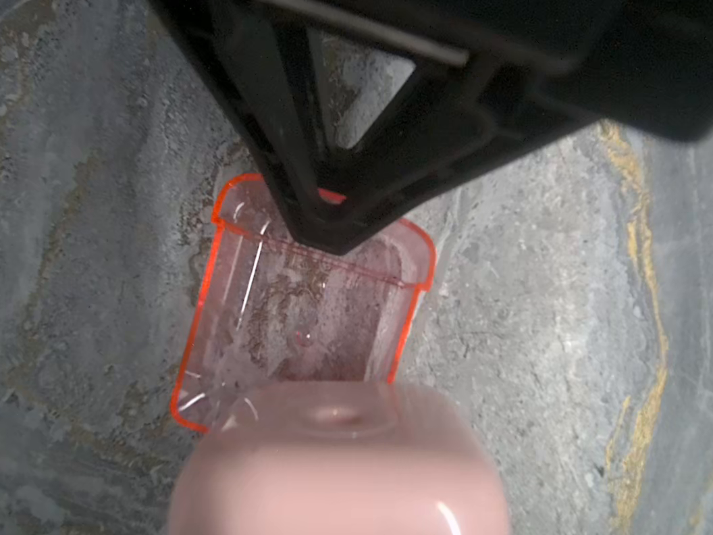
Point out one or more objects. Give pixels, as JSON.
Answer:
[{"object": "clear pink tray", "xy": [292, 316]}]

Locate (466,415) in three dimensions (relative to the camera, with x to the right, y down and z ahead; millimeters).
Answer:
(33, 43, 138)

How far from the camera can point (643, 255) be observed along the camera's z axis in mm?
138

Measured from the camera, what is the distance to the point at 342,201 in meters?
0.11

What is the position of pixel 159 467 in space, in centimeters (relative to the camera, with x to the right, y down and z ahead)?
(-6.2, 5.9, 13.8)

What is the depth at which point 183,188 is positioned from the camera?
139mm

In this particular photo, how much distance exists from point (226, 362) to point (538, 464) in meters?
0.10

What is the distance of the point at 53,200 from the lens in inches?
5.49

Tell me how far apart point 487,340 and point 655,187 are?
0.07m

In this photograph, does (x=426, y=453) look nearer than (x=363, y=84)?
Yes

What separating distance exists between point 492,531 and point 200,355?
0.10 m

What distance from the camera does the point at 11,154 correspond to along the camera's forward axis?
0.14m

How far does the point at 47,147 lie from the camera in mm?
140

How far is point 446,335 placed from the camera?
0.14 meters

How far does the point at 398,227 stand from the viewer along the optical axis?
0.14 metres

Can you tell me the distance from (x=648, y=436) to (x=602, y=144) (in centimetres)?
8.3

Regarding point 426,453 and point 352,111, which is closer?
point 426,453
